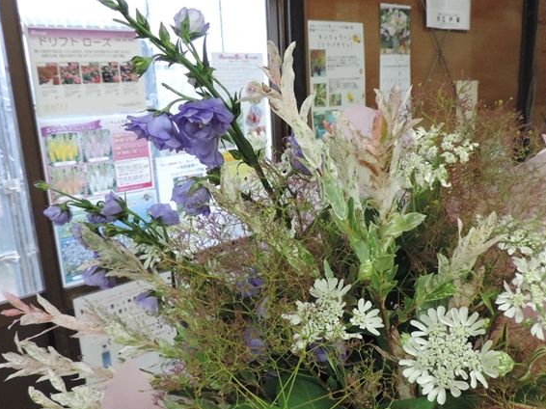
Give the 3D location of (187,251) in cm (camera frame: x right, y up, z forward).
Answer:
(-8, -4, 51)

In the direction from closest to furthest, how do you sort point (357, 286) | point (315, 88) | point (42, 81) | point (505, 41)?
point (357, 286)
point (42, 81)
point (315, 88)
point (505, 41)

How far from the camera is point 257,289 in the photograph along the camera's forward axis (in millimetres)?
482

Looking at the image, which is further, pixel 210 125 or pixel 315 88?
pixel 315 88

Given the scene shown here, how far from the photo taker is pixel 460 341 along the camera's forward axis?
1.33 ft

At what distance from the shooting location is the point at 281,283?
1.54 feet

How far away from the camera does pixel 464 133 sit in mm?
527

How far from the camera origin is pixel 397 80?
2.44 m

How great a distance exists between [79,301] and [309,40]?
1.18 m

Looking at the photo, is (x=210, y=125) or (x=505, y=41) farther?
(x=505, y=41)

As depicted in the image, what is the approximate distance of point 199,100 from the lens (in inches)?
17.1

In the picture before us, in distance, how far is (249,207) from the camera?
0.47 m

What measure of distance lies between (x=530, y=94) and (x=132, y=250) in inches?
115

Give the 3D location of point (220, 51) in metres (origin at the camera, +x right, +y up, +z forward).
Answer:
(-0.18, 0.52, 1.97)

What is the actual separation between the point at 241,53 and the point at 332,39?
0.36 metres

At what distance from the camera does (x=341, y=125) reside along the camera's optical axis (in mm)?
432

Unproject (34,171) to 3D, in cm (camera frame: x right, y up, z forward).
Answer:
(-65, 9, 158)

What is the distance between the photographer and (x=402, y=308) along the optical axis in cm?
48

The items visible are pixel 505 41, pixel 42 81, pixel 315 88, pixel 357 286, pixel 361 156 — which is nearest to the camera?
pixel 361 156

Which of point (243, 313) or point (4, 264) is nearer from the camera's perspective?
point (243, 313)

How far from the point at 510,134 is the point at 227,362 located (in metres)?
0.34

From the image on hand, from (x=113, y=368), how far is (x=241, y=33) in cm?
169

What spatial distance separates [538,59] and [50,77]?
2.45 m
